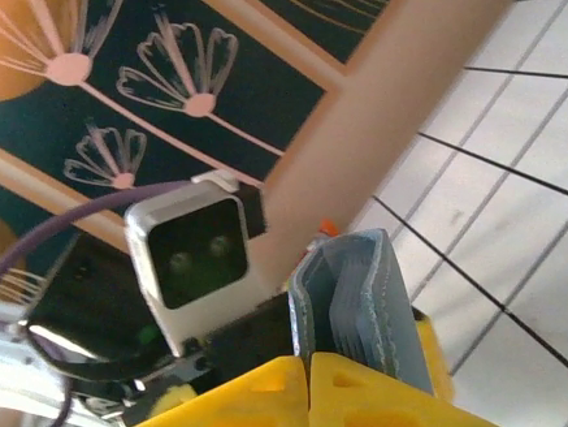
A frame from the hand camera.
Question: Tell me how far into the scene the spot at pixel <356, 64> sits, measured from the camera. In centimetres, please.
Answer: about 69.4 cm

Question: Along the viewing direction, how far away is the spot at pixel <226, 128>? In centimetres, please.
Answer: about 69.4 cm

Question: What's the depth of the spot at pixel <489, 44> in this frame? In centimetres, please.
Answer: about 61.5 cm

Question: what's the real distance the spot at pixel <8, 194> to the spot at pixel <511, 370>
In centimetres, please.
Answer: about 62.8 cm

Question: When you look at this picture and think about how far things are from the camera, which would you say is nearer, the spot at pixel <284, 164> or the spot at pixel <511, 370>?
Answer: the spot at pixel <511, 370>

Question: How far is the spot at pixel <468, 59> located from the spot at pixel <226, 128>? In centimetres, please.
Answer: about 32.8 cm

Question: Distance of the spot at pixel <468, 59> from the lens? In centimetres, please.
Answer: about 64.4 cm

